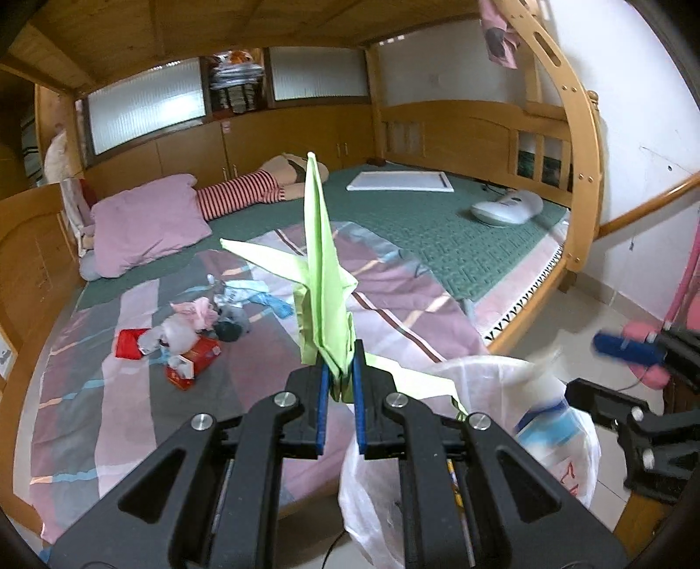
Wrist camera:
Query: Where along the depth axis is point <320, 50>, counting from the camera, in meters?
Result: 1.292 meters from the camera.
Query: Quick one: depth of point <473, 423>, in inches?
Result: Roughly 2.4 inches.
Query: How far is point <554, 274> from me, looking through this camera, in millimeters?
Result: Its depth is about 555 millimeters.
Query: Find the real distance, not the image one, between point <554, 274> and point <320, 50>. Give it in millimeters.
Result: Approximately 1817 millimeters.
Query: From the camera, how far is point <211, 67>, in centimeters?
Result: About 113.8 centimeters from the camera.
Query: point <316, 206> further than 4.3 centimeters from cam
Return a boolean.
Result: True
